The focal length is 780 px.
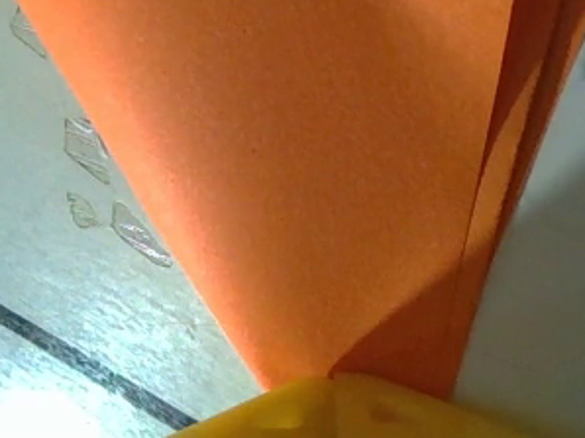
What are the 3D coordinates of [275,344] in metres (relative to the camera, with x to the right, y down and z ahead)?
(-0.002, 0.015, 0.097)

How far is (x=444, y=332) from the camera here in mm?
84

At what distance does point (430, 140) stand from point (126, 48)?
1.53 inches

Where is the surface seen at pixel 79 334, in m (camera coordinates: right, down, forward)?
(-0.032, 0.017, 0.121)

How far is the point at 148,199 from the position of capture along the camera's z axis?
10.0cm

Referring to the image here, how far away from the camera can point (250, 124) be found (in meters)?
0.084

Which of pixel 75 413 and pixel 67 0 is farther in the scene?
pixel 75 413

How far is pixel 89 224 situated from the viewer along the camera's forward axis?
110mm

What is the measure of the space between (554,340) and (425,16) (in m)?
0.035

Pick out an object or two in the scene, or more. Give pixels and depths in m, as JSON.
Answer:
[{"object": "stacked orange layers", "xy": [283, 6], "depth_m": 0.075}]

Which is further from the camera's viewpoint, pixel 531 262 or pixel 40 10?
pixel 40 10

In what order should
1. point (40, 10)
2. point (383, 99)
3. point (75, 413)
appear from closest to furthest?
point (383, 99), point (40, 10), point (75, 413)

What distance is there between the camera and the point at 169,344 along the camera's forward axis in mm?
110

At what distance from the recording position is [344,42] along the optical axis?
0.073m

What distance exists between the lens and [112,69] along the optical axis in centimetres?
9.4

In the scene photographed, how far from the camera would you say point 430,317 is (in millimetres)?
83

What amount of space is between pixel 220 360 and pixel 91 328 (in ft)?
0.080

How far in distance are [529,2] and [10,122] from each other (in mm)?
77
